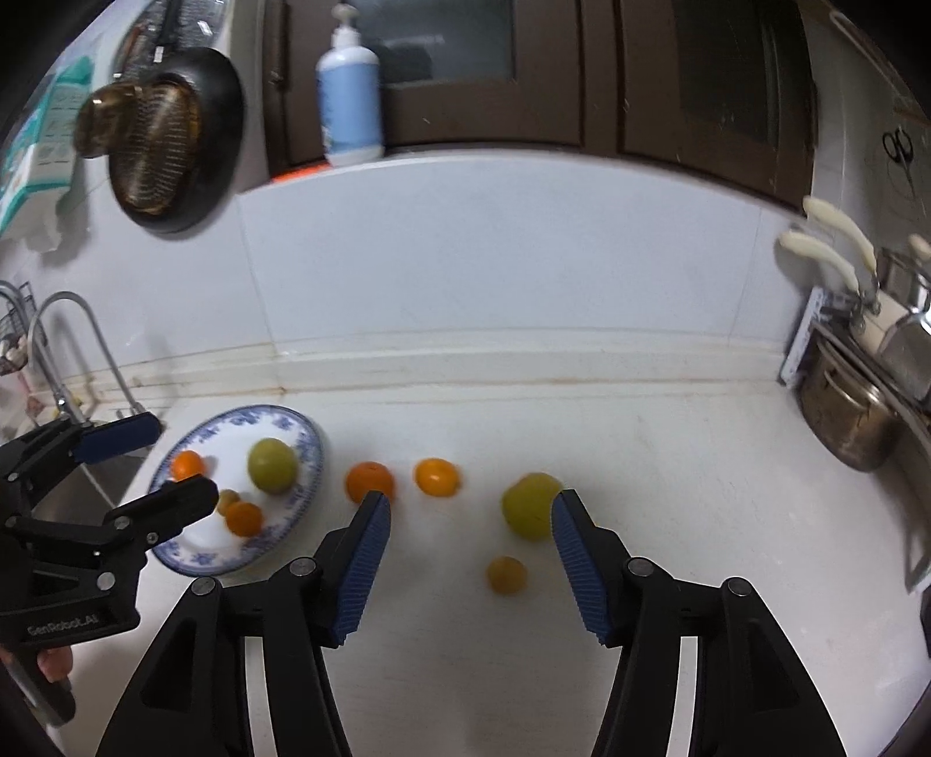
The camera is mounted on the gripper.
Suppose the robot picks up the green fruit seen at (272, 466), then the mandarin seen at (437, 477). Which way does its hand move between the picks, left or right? Right.
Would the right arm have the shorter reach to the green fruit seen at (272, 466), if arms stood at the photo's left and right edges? No.
